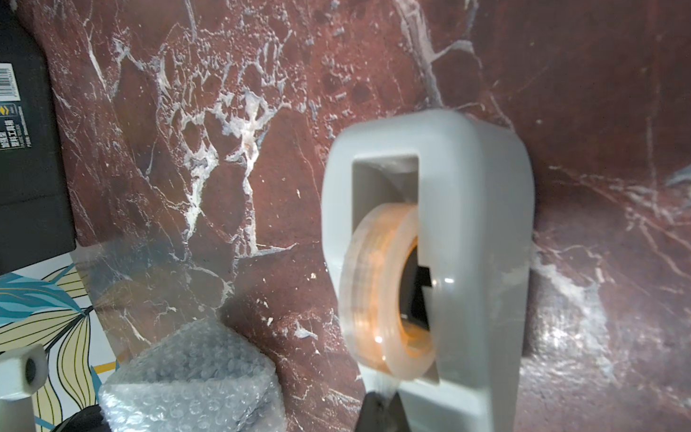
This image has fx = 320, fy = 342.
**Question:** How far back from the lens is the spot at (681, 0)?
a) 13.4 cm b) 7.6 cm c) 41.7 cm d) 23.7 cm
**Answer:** b)

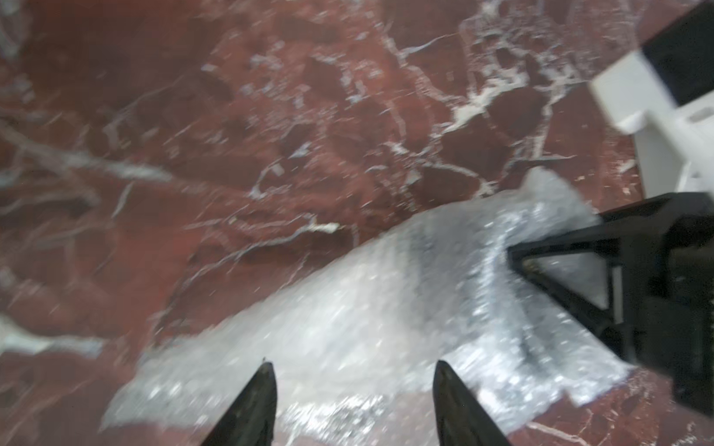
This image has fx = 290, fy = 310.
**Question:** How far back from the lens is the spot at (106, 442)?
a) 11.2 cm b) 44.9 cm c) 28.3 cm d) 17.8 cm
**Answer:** d)

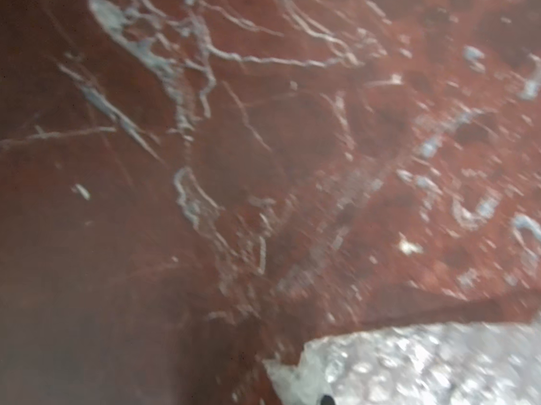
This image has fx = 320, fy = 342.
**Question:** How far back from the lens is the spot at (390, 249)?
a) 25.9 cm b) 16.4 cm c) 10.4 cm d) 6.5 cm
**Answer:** c)

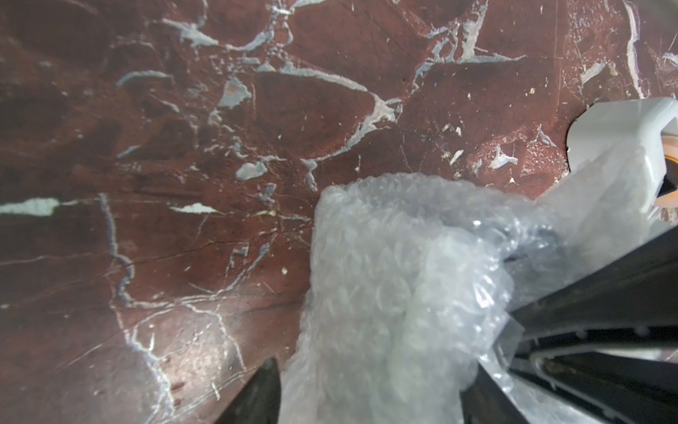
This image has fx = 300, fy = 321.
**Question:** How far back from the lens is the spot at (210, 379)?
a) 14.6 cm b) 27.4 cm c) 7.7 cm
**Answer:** a)

